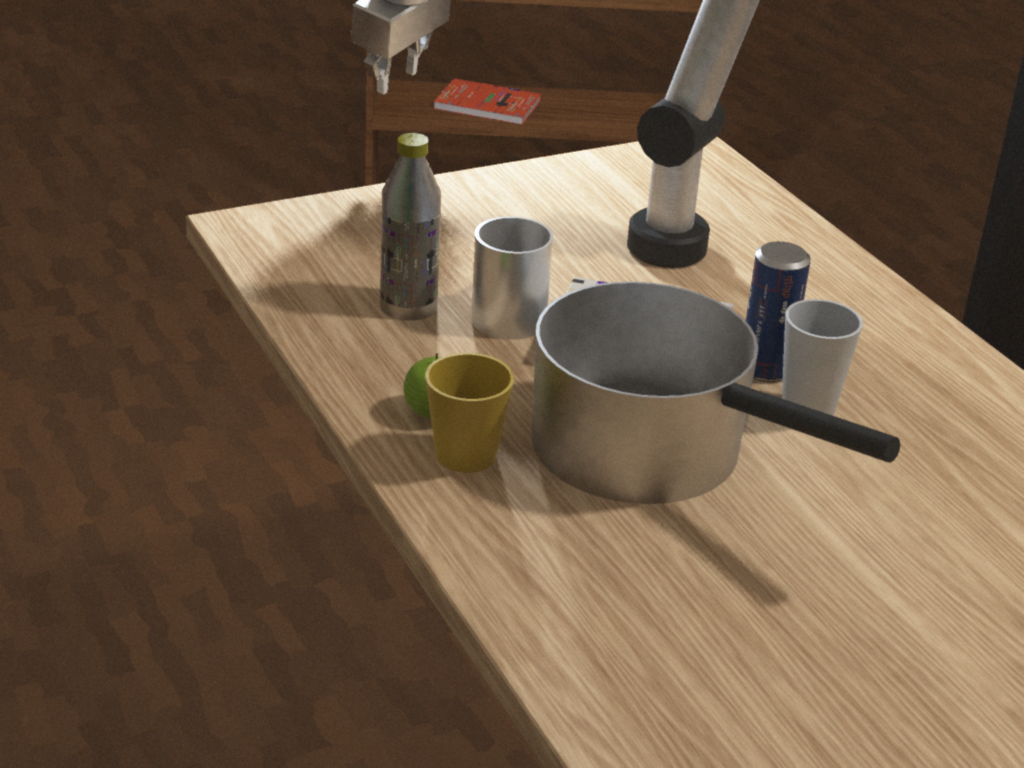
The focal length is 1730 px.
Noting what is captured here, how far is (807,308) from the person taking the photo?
1.649 meters

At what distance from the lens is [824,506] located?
5.073 ft

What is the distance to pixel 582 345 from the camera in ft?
5.424

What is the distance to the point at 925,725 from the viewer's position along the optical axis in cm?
131.7

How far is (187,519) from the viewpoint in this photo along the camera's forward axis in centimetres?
280.6

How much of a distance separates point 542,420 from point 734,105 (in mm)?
2921

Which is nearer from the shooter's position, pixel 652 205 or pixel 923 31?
pixel 652 205

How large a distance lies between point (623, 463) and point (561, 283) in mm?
393

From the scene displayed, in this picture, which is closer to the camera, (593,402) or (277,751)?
(593,402)

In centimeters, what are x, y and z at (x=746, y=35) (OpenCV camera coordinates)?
(64.3, -95.6, 474.0)

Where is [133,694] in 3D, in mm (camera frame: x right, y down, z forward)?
(-539, 442, 2461)

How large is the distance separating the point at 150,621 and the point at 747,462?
1.285 metres

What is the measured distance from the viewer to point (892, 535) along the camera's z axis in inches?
59.67

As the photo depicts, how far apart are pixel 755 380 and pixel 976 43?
11.067 feet

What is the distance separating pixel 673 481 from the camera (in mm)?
1525

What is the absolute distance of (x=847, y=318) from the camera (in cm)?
164.0

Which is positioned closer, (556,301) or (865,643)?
(865,643)
